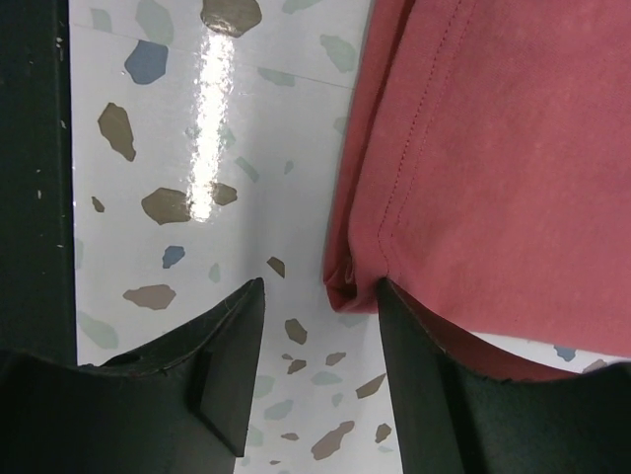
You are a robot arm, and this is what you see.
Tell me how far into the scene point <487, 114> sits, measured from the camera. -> about 13.9 cm
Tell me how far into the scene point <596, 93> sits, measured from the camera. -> about 13.8 cm
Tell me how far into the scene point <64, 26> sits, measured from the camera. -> about 12.2 cm
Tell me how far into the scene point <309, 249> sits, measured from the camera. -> about 15.6 cm
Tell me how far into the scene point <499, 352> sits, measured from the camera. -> about 8.3 cm
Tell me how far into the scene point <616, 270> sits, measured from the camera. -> about 16.6 cm
